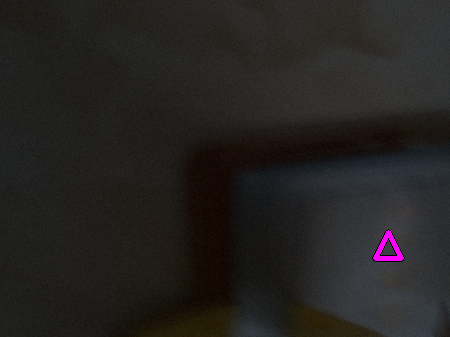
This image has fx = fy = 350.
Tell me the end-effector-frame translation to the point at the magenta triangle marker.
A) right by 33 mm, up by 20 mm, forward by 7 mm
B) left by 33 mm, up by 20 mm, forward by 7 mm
A)
